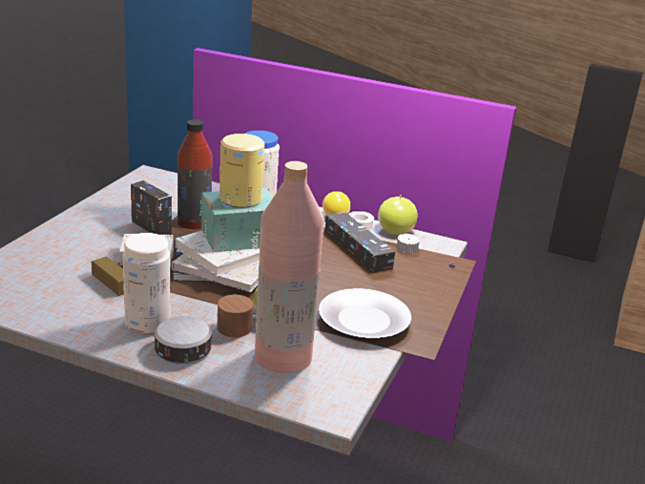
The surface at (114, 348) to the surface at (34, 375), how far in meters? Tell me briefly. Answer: Just about 1.16 metres.
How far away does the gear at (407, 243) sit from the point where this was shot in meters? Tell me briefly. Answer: Estimated at 1.62 metres.
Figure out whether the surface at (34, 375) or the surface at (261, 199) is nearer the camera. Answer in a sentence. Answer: The surface at (261, 199) is closer.
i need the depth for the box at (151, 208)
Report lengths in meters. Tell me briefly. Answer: Approximately 1.60 metres.
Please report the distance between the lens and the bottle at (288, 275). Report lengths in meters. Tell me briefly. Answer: Depth: 1.19 metres.
